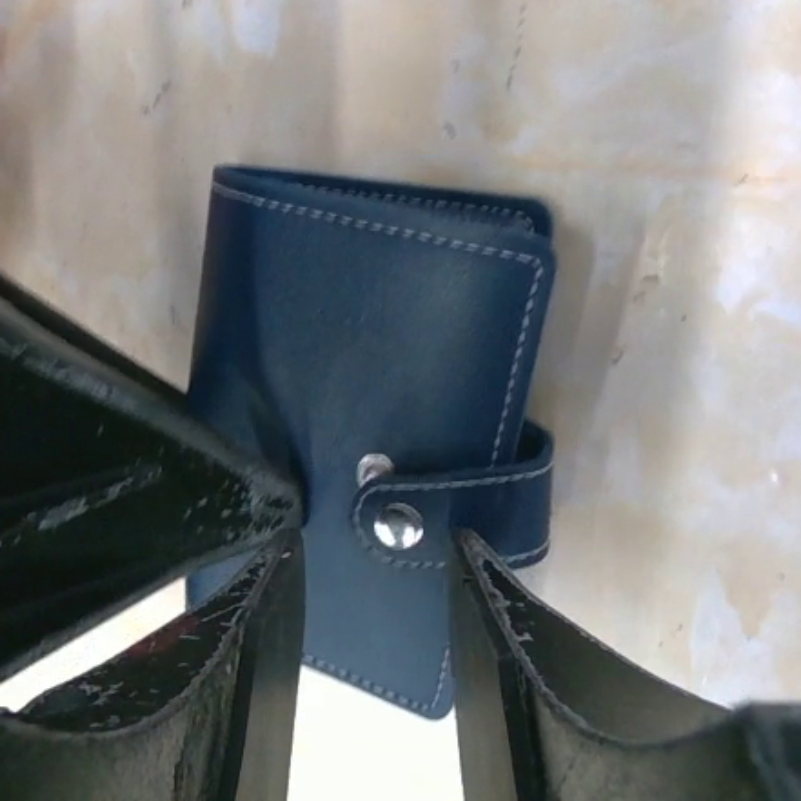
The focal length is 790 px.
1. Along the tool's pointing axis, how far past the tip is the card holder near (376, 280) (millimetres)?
Estimated 35 mm.
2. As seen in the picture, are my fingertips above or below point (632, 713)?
In the picture, the fingertips are above point (632, 713).
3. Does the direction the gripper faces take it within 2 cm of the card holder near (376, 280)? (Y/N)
N.
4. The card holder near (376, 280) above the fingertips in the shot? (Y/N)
Y.
